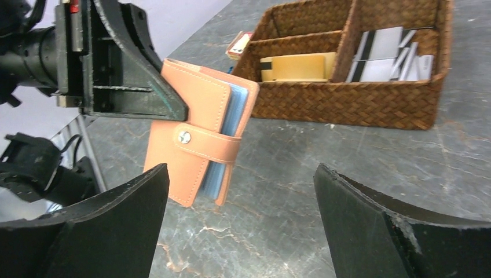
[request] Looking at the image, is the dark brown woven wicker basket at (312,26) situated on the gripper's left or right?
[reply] Right, judging by the image.
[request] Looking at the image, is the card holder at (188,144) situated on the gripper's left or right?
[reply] Left, judging by the image.
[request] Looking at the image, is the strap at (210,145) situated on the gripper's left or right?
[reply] Left, judging by the image.
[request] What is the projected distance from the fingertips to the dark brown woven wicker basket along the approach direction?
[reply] Estimated 35.3 centimetres.
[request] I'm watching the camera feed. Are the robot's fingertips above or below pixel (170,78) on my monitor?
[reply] In the photo, the robot's fingertips are below pixel (170,78).
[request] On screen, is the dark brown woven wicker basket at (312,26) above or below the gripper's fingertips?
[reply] In the frame, the dark brown woven wicker basket at (312,26) is above the gripper's fingertips.
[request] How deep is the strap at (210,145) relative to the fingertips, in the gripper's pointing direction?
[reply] About 3.4 centimetres along the axis.
